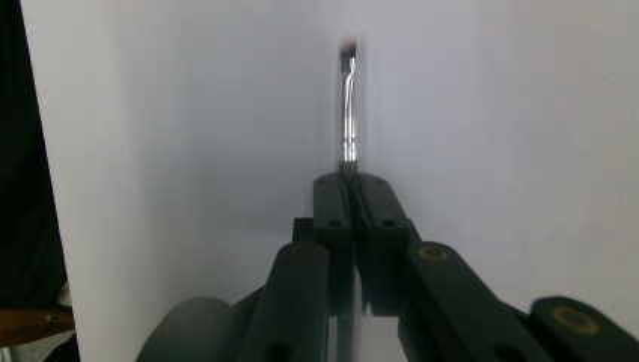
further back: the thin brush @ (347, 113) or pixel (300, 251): thin brush @ (347, 113)
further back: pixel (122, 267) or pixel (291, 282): pixel (122, 267)
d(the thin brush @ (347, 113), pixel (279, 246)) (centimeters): 5.1
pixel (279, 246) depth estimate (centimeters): 11.4
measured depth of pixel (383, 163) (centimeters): 10.7
